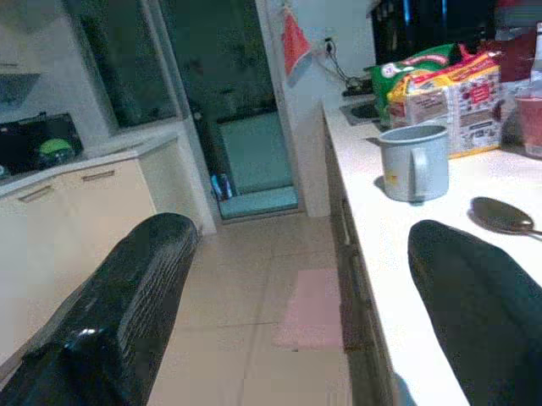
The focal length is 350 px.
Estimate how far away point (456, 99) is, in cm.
50.1
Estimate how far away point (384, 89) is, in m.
0.60
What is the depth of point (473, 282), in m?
0.07
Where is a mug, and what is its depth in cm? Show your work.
Position in the image: (415, 151)
Edge pixels: (383, 163), (447, 163)
Size in the image = 447 − 383 = 64 px
Physical size ≈ 7.3 cm
Depth = focal length × physical size ÷ size in the image = 350 × 7.3 ÷ 64 = 39.9 cm
